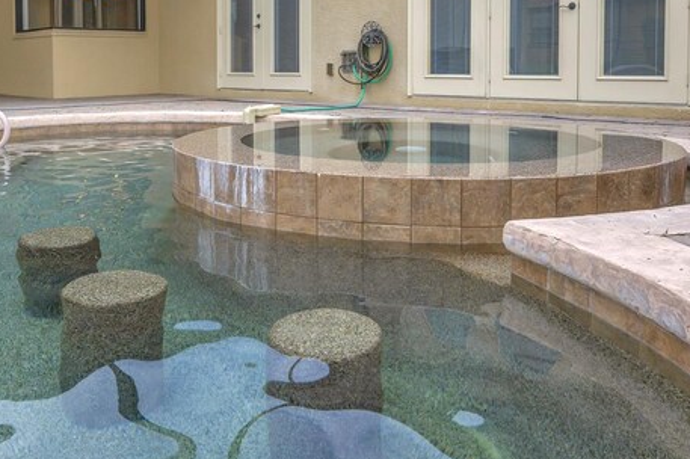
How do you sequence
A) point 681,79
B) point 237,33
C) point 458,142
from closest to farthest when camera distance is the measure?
point 458,142, point 681,79, point 237,33

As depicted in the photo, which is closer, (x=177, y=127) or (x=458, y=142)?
(x=458, y=142)

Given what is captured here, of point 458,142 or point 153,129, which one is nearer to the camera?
point 458,142

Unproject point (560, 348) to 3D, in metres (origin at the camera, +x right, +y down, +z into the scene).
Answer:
(0.51, 0.28, 1.89)

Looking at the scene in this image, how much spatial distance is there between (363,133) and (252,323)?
2622 millimetres

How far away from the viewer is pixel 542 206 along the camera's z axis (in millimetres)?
2804

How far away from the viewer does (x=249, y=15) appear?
943 centimetres

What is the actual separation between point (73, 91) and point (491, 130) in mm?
6938

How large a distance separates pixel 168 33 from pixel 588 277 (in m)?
9.65

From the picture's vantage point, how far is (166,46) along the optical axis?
1074 cm

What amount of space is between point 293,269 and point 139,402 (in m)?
1.06

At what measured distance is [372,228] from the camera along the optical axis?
9.33 ft

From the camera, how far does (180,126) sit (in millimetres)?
6721

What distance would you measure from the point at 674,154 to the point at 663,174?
334mm

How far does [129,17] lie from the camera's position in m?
10.5

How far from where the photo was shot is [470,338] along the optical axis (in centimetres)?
200

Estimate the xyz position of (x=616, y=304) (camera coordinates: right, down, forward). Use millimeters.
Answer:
(619, 171, 1827)

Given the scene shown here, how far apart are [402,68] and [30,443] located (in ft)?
22.8

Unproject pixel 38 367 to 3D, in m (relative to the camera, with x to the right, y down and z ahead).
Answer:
(-0.70, 0.32, 1.77)

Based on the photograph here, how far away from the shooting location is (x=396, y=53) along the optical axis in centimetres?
800

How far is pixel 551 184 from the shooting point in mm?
2796

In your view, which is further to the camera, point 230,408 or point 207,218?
point 207,218

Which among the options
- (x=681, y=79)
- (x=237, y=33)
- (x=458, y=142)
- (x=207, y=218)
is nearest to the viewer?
(x=207, y=218)
